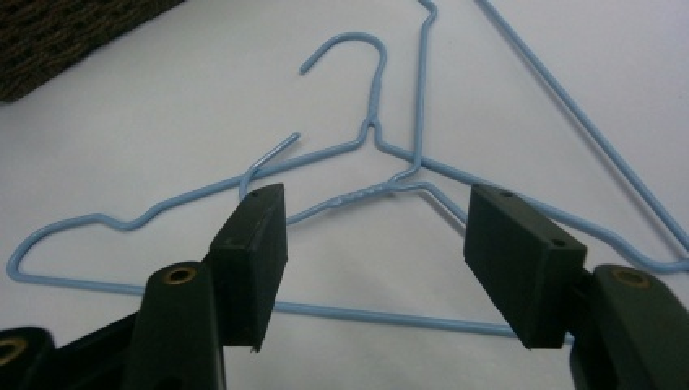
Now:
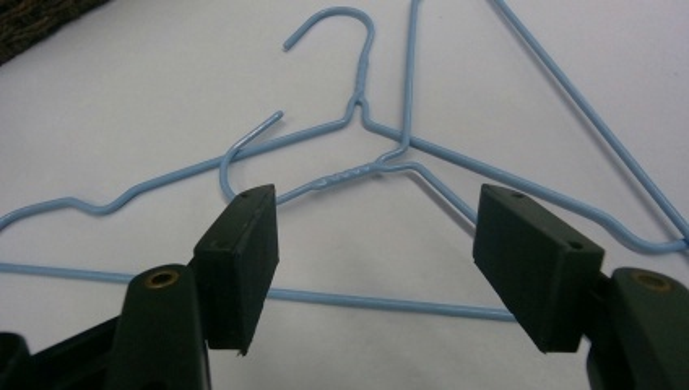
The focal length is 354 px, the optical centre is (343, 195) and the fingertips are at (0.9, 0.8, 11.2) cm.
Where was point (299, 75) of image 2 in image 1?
[315, 98]
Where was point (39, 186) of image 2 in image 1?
[70, 202]
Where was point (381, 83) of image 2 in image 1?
[393, 105]
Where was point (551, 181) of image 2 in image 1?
[560, 202]
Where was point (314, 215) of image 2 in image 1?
[329, 233]
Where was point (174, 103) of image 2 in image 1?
[197, 123]
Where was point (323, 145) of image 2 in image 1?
[338, 165]
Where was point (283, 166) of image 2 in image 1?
[300, 185]
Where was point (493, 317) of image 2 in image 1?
[502, 333]
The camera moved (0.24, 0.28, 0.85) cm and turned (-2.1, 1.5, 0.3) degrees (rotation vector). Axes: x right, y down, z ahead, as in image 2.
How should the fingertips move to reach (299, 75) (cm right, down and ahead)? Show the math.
Match in image 1: (315, 98)
Lens distortion: small
With the camera's turn undone = (315, 98) rotated by (2.1, -1.5, -0.3) degrees = (305, 84)
Disparity in y = 84 - 75 = 9 px, too small to triangulate
Depth by eye: about 22.5 cm
Right of the camera = (x - centre x) * depth / focal length = (299 - 343) * 22.5 / 354 = -2.8 cm
Down from the camera = (y - centre y) * depth / focal length = (75 - 195) * 22.5 / 354 = -7.6 cm
Offset = (right, down, depth) - fingertips = (-2.8, -7.6, 22.5) - (0.9, 0.8, 11.2) = (-3.7, -8.4, 11.3) cm
Would the fingertips close on that exact spot? no
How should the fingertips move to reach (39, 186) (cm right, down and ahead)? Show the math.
Match in image 1: (70, 202)
Lens distortion: small
With the camera's turn undone = (70, 202) rotated by (2.1, -1.5, -0.3) degrees = (55, 191)
Disparity in x = 55 - 39 = 16 px
Pixels from centre = 55 - 343 = -288 px
Depth = (focal length * move right - pixels from centre * move ahead) / disparity = (354 * 0.24 - (-288) * 0.85) / 16 = (84.96 - (-244.8)) / 16 = 329.76 / 16 = 20.6 cm
Right of the camera: about -17.9 cm
Down from the camera: about -0.6 cm
Offset = (right, down, depth) - fingertips = (-17.9, -0.6, 20.6) - (0.9, 0.8, 11.2) = (-18.8, -1.4, 9.4) cm
Would the fingertips close on that exact spot? no
